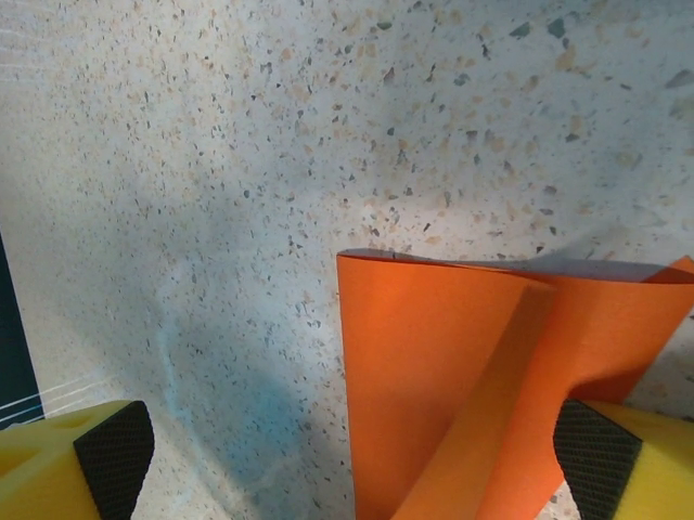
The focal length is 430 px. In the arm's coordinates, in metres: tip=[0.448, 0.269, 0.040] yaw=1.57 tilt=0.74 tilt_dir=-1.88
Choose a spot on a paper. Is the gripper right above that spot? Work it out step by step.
Paper: at (466, 379)
Going straight down, the gripper lands at: (425, 371)
Gap right in the image ≈ 0.012 m
Gap up in the image ≈ 0.002 m
Image right, in the arm's axes = (cos(yaw), sin(yaw)) = (cos(1.57), sin(1.57)) = (0.001, 1.000)
Image up, in the arm's axes = (-sin(yaw), cos(yaw)) = (-1.000, 0.001)
Move = gap right · image right + gap up · image up = 0.012 · (0.001, 1.000) + 0.002 · (-1.000, 0.001) = (-0.002, 0.012) m
Target = tip + move = (0.448, 0.269) + (-0.002, 0.012) = (0.446, 0.281) m
Length of the move = √((-0.002)² + 0.012²) = 0.012 m
Lined up (within 0.02 m)? 0.012 < 0.02, so yes
